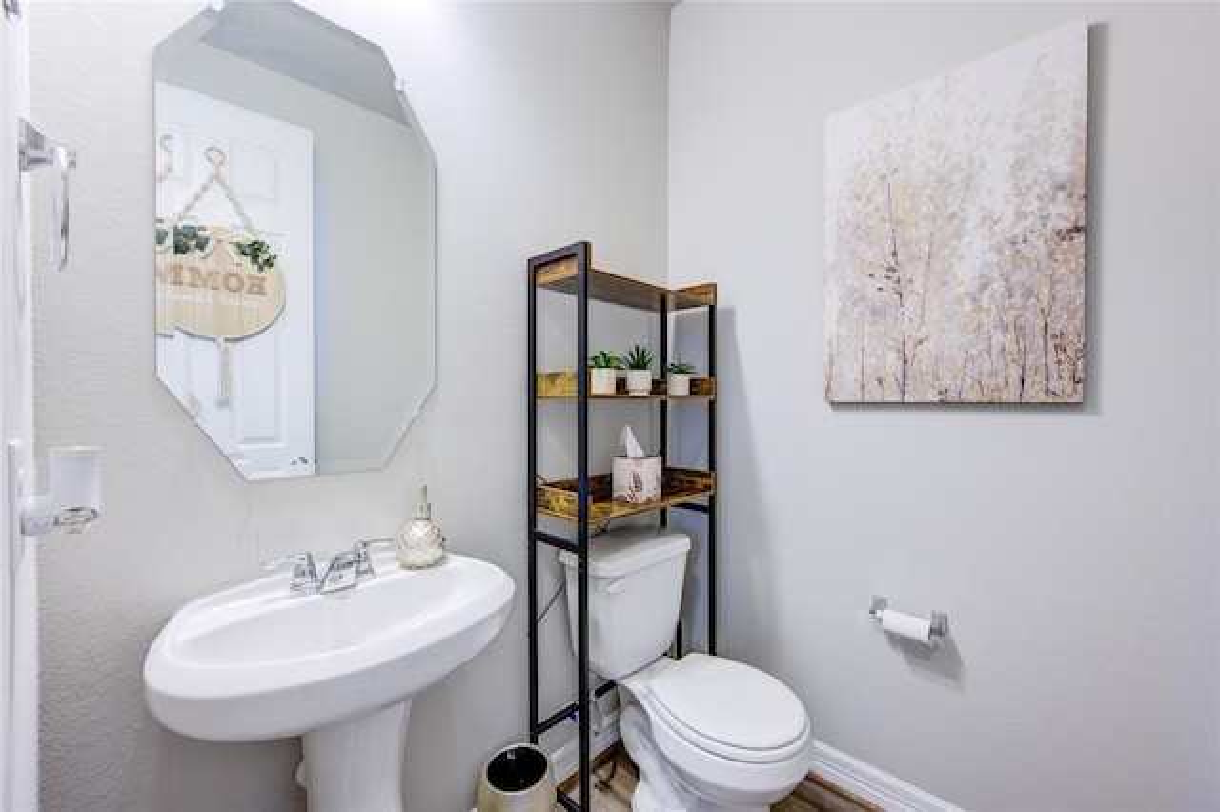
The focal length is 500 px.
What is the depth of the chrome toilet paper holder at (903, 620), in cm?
131.8
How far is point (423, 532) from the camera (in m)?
1.121
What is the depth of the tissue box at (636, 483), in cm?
146.1
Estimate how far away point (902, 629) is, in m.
1.320
